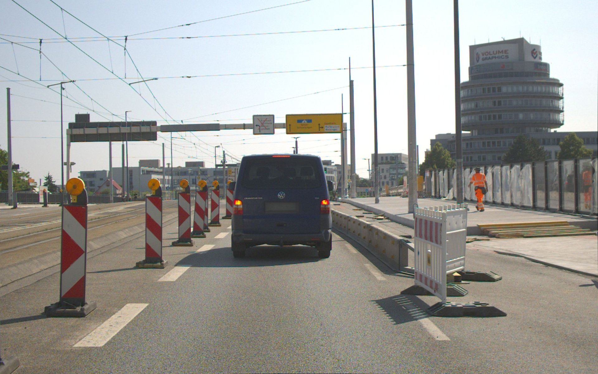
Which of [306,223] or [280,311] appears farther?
[306,223]

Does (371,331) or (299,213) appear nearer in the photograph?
(371,331)

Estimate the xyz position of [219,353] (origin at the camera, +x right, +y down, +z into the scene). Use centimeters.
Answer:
(-67, 146, 923)

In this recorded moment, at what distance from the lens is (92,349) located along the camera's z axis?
9400 mm

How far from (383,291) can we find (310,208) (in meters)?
4.85

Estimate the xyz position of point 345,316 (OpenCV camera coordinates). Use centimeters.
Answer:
(53, 145, 1172)

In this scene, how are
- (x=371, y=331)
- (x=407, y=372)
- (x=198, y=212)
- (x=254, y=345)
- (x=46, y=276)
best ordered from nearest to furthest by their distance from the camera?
1. (x=407, y=372)
2. (x=254, y=345)
3. (x=371, y=331)
4. (x=46, y=276)
5. (x=198, y=212)

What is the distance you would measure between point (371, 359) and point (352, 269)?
29.6 ft

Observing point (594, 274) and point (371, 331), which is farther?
point (594, 274)

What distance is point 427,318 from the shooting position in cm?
1166

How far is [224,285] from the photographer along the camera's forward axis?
15.0 meters

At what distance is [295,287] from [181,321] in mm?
3729

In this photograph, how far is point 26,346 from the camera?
31.2ft

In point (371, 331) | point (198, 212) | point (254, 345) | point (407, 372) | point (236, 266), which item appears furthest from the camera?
point (198, 212)

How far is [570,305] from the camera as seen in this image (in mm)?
12977

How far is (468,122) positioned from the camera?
31.4 metres

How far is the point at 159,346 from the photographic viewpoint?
378 inches

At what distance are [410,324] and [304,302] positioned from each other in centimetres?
222

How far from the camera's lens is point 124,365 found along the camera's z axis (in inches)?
340

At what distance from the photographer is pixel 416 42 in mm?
42693

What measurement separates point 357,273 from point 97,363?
8.74 meters

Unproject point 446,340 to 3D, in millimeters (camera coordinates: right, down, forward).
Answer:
(1408, 1473, 10053)

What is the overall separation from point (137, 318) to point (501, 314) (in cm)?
393
